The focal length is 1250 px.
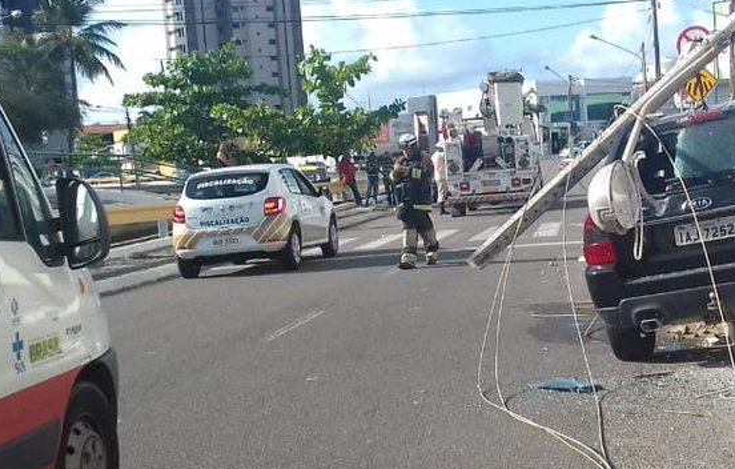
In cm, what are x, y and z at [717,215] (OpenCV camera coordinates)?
(246, -13, 895)

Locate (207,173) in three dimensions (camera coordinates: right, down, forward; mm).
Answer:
(-2492, -940, 19378)

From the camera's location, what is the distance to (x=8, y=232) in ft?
15.5

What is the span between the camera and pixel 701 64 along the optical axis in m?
10.3

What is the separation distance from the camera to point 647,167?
9374 mm

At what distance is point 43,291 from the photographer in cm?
492

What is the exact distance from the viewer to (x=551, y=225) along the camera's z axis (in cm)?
2508

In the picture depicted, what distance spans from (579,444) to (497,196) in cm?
2511

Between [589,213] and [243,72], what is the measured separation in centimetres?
4179

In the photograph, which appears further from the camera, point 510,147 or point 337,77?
point 337,77

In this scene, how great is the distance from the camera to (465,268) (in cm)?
1747

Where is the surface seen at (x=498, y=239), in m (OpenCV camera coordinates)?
(1.07, 0.04, 10.32)

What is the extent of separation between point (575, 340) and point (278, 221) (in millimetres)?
8768

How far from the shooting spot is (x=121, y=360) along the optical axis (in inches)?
432

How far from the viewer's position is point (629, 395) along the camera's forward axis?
8.29m

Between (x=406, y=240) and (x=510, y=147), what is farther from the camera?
(x=510, y=147)

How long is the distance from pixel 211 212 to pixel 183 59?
31.6m

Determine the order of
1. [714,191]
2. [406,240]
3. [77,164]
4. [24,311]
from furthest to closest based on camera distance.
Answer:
[77,164] > [406,240] > [714,191] > [24,311]

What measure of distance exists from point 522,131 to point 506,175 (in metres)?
2.77

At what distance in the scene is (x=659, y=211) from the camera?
29.8 feet

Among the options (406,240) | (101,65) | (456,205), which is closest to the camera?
(406,240)

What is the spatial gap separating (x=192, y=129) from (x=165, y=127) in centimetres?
121

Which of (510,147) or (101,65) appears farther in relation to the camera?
(101,65)
